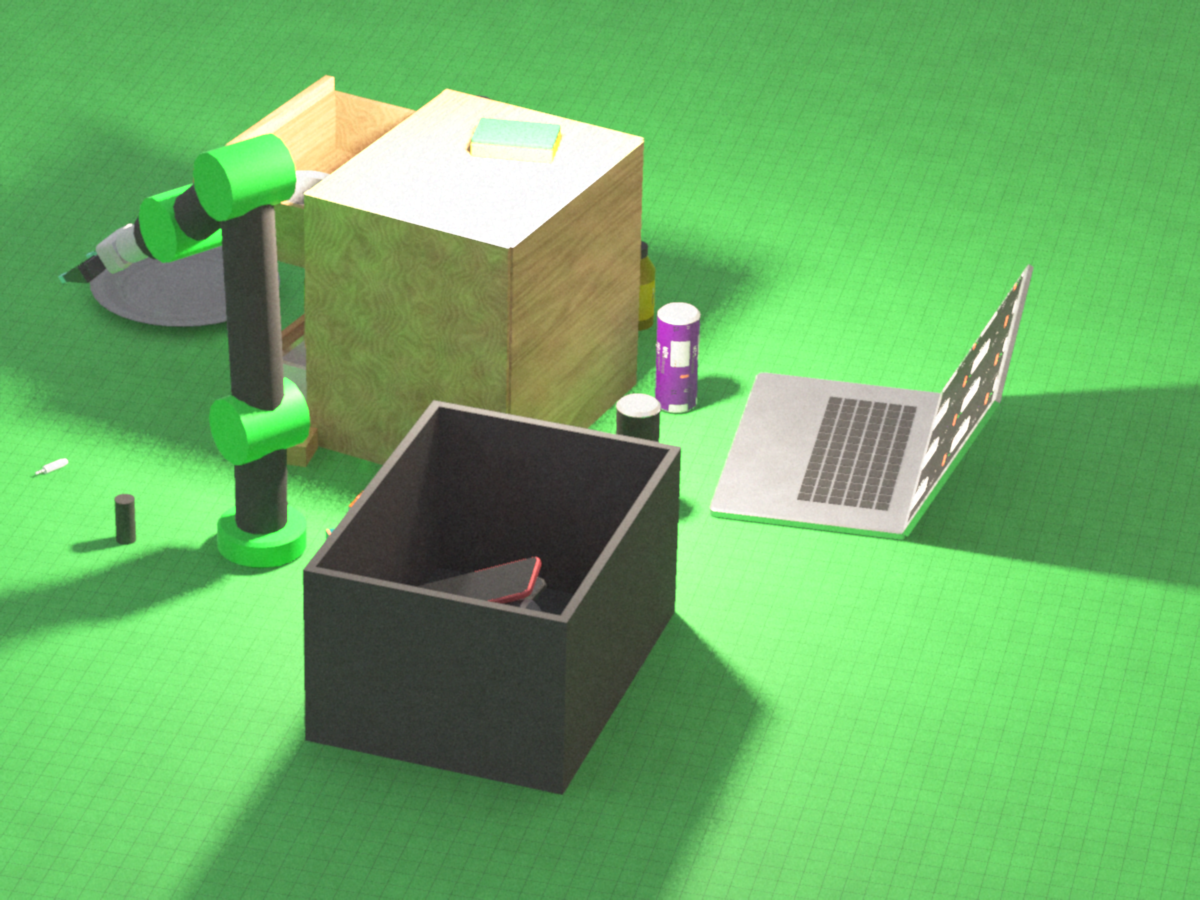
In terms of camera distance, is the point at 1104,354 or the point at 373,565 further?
the point at 1104,354

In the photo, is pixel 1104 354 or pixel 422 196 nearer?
pixel 422 196

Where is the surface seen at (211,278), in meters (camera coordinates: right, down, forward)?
(-0.515, -0.227, 5.513)

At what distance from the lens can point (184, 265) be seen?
5.543 meters

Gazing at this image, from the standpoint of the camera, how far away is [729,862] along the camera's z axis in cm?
439.4

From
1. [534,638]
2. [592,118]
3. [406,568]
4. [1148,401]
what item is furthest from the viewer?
[592,118]

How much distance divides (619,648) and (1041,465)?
0.770 m

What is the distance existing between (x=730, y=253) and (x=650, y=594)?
102.0 centimetres

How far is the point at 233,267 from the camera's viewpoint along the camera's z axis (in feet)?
15.510

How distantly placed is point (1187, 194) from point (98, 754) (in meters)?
1.988

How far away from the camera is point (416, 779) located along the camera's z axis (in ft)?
14.813

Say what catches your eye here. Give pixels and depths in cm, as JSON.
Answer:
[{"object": "cylinder", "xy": [125, 519], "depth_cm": 490.8}, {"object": "sponge", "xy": [516, 140], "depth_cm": 506.2}]

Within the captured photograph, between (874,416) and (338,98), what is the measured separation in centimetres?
79.3

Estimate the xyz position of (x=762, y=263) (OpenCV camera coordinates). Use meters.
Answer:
(0.219, -0.251, 5.597)

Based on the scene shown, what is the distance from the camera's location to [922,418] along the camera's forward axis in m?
5.212

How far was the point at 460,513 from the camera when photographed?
4846 mm

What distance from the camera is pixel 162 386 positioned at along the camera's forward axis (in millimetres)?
5263

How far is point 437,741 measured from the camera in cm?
451.6
